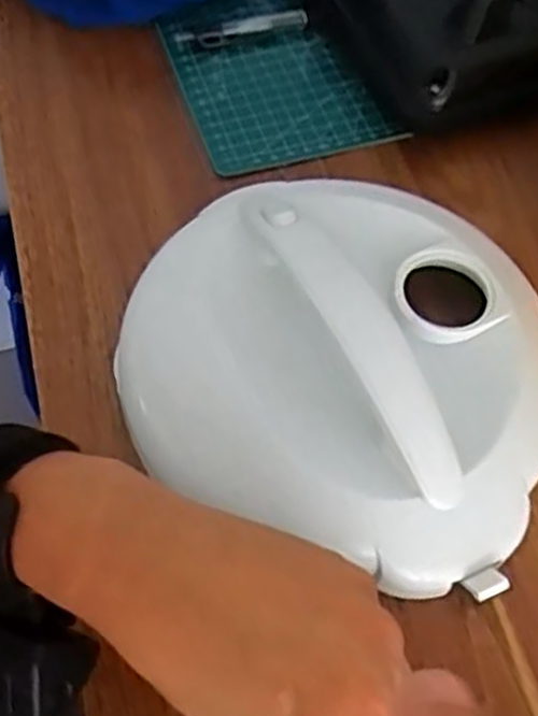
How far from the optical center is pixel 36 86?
0.494m

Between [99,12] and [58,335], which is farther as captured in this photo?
[99,12]

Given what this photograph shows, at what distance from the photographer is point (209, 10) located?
536mm

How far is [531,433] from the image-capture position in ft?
1.238

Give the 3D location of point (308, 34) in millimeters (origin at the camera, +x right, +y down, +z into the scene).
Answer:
(23, -201, 524)

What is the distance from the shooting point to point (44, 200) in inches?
17.96

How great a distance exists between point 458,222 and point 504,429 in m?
0.116

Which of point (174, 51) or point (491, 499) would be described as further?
point (174, 51)

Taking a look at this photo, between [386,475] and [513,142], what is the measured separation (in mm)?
238

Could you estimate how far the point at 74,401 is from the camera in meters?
0.395

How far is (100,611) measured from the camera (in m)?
0.252

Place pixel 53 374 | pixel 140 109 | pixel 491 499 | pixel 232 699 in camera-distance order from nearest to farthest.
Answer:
1. pixel 232 699
2. pixel 491 499
3. pixel 53 374
4. pixel 140 109

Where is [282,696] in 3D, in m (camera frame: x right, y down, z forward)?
(0.003, 0.100, 0.250)

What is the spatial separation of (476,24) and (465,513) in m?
0.263

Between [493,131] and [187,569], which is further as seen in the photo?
[493,131]

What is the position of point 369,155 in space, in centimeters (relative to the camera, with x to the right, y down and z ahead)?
(5.6, -11.6, 48.5)

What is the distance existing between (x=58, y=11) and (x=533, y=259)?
1.072ft

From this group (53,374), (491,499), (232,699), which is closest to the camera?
(232,699)

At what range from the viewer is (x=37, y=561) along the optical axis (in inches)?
10.19

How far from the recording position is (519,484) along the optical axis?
0.368m

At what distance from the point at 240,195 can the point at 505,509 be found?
19.8 cm

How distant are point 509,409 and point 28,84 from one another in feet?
1.103

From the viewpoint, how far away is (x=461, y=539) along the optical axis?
354 millimetres
